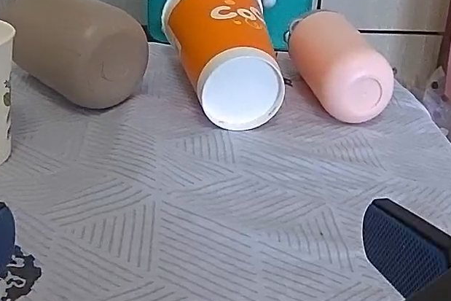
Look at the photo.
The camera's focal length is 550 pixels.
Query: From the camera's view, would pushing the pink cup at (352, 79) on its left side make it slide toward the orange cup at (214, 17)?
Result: no
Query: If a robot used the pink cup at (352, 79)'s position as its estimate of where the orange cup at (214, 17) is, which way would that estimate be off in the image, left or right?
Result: right
